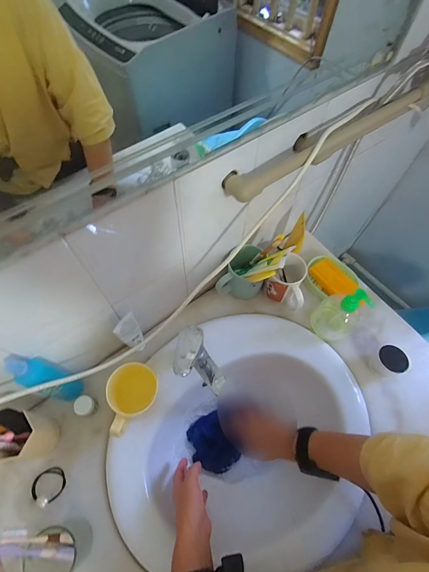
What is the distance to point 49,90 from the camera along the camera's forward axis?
0.627m

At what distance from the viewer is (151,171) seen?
34.6 centimetres

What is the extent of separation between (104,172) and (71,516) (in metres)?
0.555

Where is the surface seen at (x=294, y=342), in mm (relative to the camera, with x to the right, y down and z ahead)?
(175, 122, 647)

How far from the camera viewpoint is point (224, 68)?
133.3 centimetres

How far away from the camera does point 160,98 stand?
1.216 m

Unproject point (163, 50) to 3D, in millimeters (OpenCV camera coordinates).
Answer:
(-191, -882, 1112)

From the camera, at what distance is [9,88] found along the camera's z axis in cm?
58.4

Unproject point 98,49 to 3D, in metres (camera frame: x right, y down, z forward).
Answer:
(-0.424, -0.867, 1.089)

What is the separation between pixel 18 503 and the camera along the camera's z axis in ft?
1.691

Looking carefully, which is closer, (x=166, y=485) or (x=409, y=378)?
(x=166, y=485)

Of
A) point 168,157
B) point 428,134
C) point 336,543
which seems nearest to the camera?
point 168,157

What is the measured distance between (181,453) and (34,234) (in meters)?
0.552

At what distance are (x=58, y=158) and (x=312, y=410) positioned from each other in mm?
864

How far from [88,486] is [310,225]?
76.6cm

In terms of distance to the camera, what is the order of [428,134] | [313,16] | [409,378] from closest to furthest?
1. [409,378]
2. [428,134]
3. [313,16]

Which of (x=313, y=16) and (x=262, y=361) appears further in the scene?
(x=313, y=16)

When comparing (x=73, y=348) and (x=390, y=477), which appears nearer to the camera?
(x=390, y=477)

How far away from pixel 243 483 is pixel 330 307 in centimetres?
41.8

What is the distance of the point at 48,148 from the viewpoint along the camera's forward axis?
73.5cm

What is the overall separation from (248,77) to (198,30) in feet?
1.164

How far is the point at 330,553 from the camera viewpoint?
1.654ft

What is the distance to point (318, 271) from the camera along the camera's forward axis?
0.712 meters
